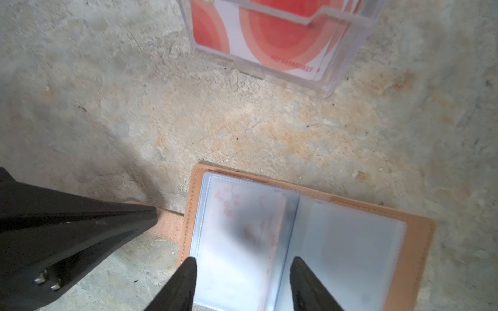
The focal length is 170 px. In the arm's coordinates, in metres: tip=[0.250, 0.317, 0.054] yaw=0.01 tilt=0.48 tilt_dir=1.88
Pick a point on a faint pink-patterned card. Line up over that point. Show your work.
Faint pink-patterned card: pixel (242, 215)
Going straight down, the gripper lands at: (249, 238)
Error right in the image ≈ -0.006 m
Error up in the image ≈ 0.016 m
Image right, in the arm's axes = (cos(yaw), sin(yaw)) = (cos(0.01), sin(0.01)) = (1.000, 0.010)
Image up, in the arm's axes = (-sin(yaw), cos(yaw)) = (-0.010, 1.000)
Move = error right × image right + error up × image up = -0.006 × (1.000, 0.010) + 0.016 × (-0.010, 1.000) = (-0.006, 0.016) m
Goal = tip + move = (0.250, 0.317) + (-0.006, 0.016) = (0.244, 0.333) m
Distance to move = √((-0.006)² + 0.016²) = 0.017 m
Lined up to begin with (within 0.02 m)? 0.017 < 0.02, so yes
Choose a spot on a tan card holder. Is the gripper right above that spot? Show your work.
Tan card holder: pixel (420, 242)
Going straight down, the gripper lands at: (249, 238)
Error right in the image ≈ 0.110 m
Error up in the image ≈ 0.006 m, after correcting for the viewing angle (in raw pixels, the point is below the landing spot)
Image right, in the arm's axes = (cos(yaw), sin(yaw)) = (cos(0.01), sin(0.01)) = (1.000, 0.010)
Image up, in the arm's axes = (-sin(yaw), cos(yaw)) = (-0.010, 1.000)
Move = error right × image right + error up × image up = 0.110 × (1.000, 0.010) + 0.006 × (-0.010, 1.000) = (0.110, 0.007) m
Goal = tip + move = (0.250, 0.317) + (0.110, 0.007) = (0.360, 0.324) m
Distance to move = √(0.110² + 0.007²) = 0.110 m
Lined up (within 0.02 m)? 0.110 ≥ 0.02, so no
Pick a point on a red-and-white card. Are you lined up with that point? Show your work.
Red-and-white card: pixel (269, 32)
Going straight down, the gripper lands at: (249, 238)
Error right in the image ≈ 0.014 m
Error up in the image ≈ 0.122 m
Image right, in the arm's axes = (cos(yaw), sin(yaw)) = (cos(0.01), sin(0.01)) = (1.000, 0.010)
Image up, in the arm's axes = (-sin(yaw), cos(yaw)) = (-0.010, 1.000)
Move = error right × image right + error up × image up = 0.014 × (1.000, 0.010) + 0.122 × (-0.010, 1.000) = (0.013, 0.122) m
Goal = tip + move = (0.250, 0.317) + (0.013, 0.122) = (0.263, 0.439) m
Distance to move = √(0.013² + 0.122²) = 0.123 m
Lined up (within 0.02 m)? 0.123 ≥ 0.02, so no
